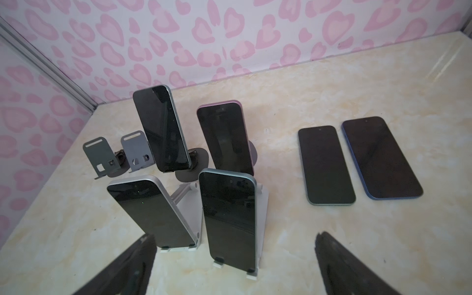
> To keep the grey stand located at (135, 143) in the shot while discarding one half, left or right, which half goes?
Right.
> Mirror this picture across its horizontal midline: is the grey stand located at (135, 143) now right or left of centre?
Left.
